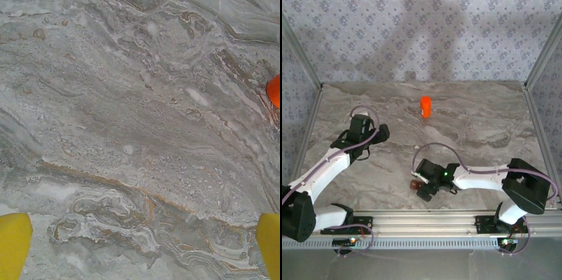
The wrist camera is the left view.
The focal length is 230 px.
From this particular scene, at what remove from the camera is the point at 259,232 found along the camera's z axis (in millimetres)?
94

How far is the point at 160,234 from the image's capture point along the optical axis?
8.91 inches

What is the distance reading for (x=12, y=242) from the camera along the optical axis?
3.19 inches

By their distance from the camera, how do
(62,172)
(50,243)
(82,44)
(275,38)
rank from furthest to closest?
(275,38), (82,44), (62,172), (50,243)

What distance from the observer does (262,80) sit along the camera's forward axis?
325 mm

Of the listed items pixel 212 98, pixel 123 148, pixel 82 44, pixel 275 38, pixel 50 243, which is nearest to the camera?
pixel 50 243

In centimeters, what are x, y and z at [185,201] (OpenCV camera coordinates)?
(4.9, 6.5, 24.3)

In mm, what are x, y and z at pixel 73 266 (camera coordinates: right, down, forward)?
(-58, 111, 200)

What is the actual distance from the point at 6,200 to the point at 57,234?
0.06 m

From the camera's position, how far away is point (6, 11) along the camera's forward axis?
26.0 cm

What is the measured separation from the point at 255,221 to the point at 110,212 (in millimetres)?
165

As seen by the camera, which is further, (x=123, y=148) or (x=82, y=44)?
(x=82, y=44)

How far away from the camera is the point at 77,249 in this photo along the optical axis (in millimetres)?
204

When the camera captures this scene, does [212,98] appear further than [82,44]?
Yes

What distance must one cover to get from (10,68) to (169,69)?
0.18 meters

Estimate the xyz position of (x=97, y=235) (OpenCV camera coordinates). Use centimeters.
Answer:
(-3.9, 8.9, 21.2)

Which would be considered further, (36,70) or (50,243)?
(36,70)

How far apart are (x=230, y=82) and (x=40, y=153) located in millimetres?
253

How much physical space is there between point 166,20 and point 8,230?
1.045ft

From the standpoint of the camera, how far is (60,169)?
22.2 cm

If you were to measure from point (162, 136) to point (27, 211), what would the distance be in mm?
155

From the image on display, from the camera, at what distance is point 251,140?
0.947 ft

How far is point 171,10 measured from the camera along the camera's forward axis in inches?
12.77
